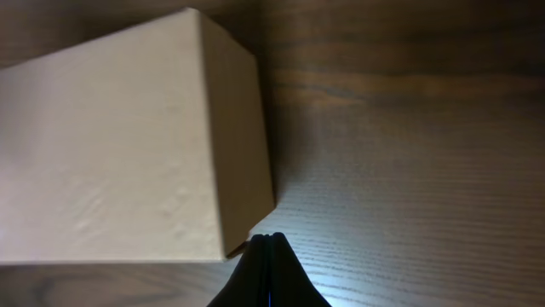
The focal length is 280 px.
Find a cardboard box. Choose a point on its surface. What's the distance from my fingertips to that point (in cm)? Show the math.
Where the fingertips would meet: pixel (269, 254), depth ≈ 9.5 cm
Cardboard box: pixel (134, 177), depth ≈ 15.5 cm
Forward = object depth - fingertip depth = 15.5 - 9.5 = 6.0 cm
Right of the fingertips ≈ -7.6 cm
Down from the fingertips ≈ -2.1 cm
Distance = √(forward² + right² + down²) = √(6.0² + (-7.6)² + (-2.1)²) = 9.9 cm
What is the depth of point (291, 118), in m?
0.234
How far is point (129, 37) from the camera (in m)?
0.158
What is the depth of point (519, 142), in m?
0.188
